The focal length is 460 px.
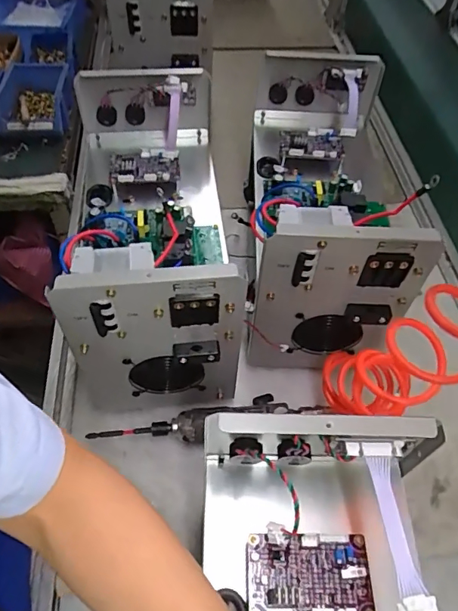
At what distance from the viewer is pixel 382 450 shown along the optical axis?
1.143 ft

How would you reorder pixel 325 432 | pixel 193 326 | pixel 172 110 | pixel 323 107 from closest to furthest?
pixel 325 432 → pixel 193 326 → pixel 172 110 → pixel 323 107

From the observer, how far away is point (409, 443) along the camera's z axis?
1.149ft

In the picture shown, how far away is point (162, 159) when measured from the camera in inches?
24.72

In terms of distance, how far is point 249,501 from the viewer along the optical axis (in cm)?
51.0

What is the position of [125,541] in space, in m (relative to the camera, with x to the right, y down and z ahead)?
(-0.065, 0.148, 0.291)

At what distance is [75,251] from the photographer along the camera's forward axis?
45.1 centimetres

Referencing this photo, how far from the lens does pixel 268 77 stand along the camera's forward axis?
0.779 m

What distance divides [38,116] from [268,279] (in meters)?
0.718

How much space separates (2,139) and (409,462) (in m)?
0.906

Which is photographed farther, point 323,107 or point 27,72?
point 27,72

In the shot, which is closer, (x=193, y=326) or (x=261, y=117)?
(x=193, y=326)

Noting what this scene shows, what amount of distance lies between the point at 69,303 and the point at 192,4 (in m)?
0.634

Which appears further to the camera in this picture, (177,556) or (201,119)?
(201,119)

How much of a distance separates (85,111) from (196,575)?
599 millimetres

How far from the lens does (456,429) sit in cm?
63.3

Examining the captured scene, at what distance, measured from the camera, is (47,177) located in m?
0.857

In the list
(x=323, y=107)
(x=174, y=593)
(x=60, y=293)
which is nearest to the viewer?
(x=174, y=593)

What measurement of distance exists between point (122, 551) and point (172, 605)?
0.044 meters

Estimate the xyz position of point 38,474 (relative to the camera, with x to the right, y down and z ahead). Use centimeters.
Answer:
(-11.4, 10.1, 27.8)

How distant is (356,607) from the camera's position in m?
0.344

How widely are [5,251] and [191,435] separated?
23.44 inches

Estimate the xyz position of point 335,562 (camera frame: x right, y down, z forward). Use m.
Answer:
(0.083, 0.200, 0.361)
